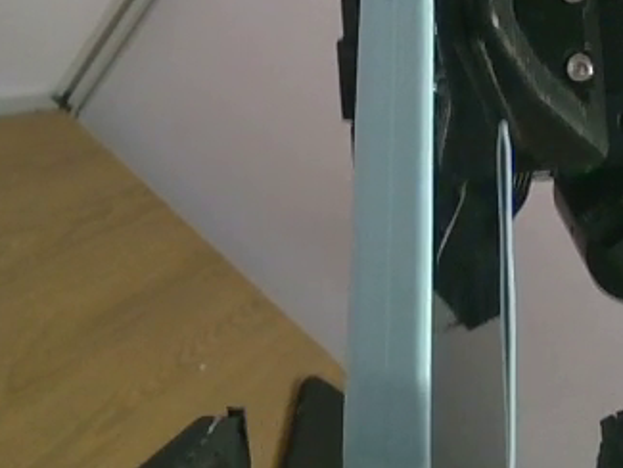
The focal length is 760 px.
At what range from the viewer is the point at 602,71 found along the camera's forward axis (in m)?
0.211

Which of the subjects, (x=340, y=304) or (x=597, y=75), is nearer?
(x=597, y=75)

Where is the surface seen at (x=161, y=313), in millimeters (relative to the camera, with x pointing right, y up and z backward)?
(-127, -68, -678)

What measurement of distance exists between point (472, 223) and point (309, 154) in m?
0.686

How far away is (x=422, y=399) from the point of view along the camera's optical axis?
0.322 ft

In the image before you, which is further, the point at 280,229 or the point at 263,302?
the point at 280,229

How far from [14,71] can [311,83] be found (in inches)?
11.63

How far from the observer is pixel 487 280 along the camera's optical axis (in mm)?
134

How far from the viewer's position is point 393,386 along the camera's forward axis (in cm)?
10.0

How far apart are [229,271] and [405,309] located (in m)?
0.702

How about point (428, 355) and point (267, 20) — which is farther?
point (267, 20)

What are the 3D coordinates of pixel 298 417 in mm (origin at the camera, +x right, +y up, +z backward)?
(-10, -157, -667)

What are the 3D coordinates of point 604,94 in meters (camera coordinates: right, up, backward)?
(0.082, 0.039, -0.201)

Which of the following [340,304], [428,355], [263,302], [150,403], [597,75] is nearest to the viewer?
[428,355]

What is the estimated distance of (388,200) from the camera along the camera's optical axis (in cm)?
10.6

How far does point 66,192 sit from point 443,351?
65.8 centimetres

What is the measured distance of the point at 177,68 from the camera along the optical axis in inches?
33.19

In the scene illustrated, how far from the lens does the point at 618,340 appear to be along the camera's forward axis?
2.462 feet

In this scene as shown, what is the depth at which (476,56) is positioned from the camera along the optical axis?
142 millimetres

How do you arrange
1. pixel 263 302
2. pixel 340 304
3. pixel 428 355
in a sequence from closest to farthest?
1. pixel 428 355
2. pixel 263 302
3. pixel 340 304

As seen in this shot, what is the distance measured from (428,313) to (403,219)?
1.3cm

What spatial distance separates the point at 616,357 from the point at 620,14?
623mm

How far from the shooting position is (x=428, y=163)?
105 mm
